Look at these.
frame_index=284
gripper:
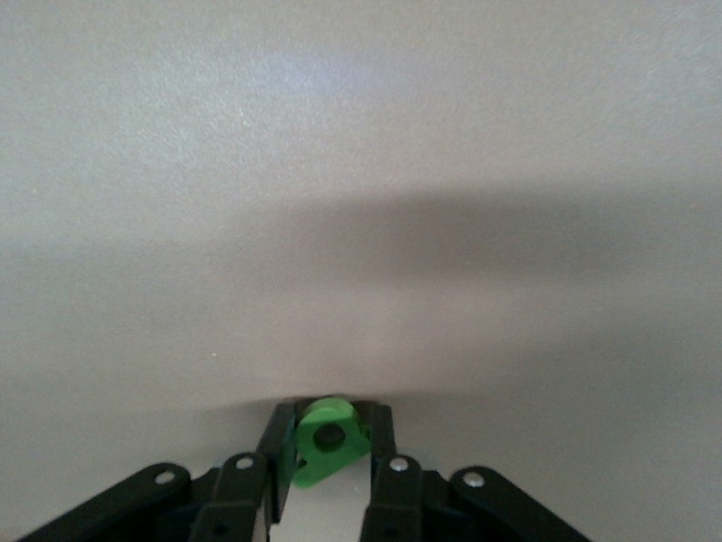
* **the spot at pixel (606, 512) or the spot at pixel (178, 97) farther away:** The spot at pixel (606, 512)
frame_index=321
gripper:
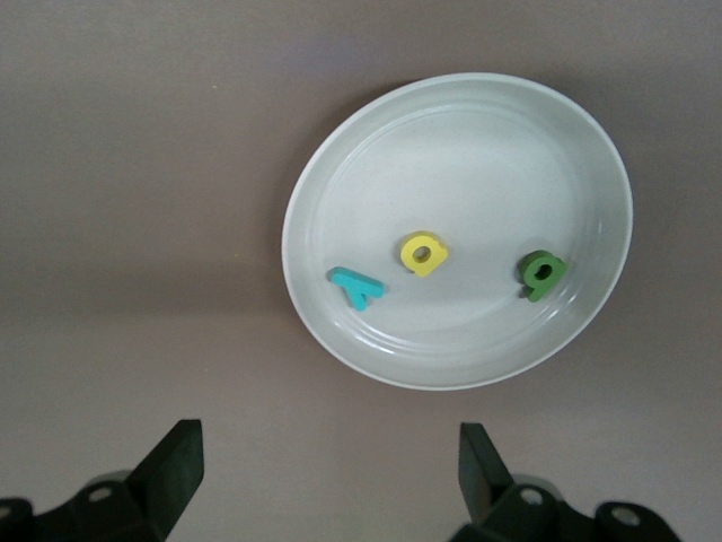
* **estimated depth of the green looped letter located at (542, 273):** 0.278m
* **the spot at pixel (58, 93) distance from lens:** 0.230m
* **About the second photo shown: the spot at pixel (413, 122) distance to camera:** 0.231m
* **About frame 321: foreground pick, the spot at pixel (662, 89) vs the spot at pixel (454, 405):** The spot at pixel (662, 89)
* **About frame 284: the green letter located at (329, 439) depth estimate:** 0.152m
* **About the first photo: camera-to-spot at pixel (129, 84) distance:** 0.143m
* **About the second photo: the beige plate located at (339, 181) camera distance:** 0.243m
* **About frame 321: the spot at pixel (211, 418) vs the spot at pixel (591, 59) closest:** The spot at pixel (591, 59)
